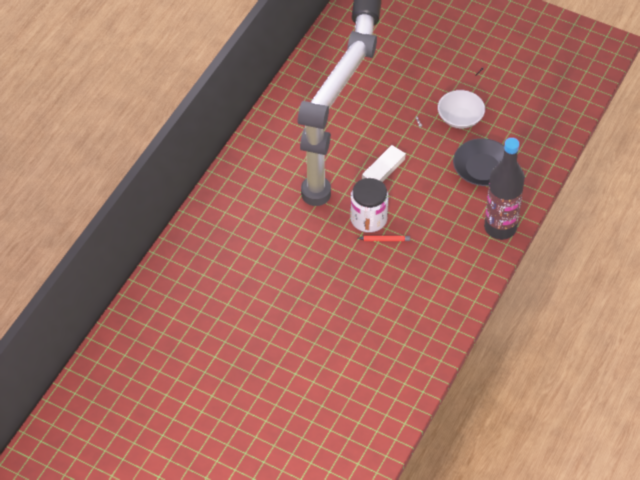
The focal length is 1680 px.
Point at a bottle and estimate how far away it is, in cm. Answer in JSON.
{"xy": [505, 194], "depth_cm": 368.4}
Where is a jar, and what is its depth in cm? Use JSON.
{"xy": [369, 205], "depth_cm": 375.2}
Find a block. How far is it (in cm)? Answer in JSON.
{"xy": [385, 164], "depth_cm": 392.5}
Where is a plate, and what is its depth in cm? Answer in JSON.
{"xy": [478, 160], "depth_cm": 395.1}
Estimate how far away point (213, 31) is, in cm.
530.5
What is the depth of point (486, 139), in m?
3.96
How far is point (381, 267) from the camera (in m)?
3.78
